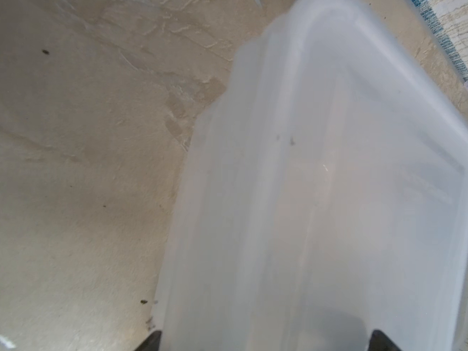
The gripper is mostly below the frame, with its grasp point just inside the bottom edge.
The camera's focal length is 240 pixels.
Depth estimate for the tub located at (325, 184), please. Reply in plain English.

Measured from the camera, the tub located at (325, 184) is 0.086 meters away.

From the jaws, how far left or right is the tub located at (325, 184)? Reply in plain English.

To be in line with the tub located at (325, 184), the fingertips should slide 0.021 meters right.

In the wrist camera, up or down from the end effector centerline, how far is the tub located at (325, 184)? Reply in plain English.

Measured in the wrist cam image, the tub located at (325, 184)'s vertical distance from the end effector's aim line is 0.056 meters up.

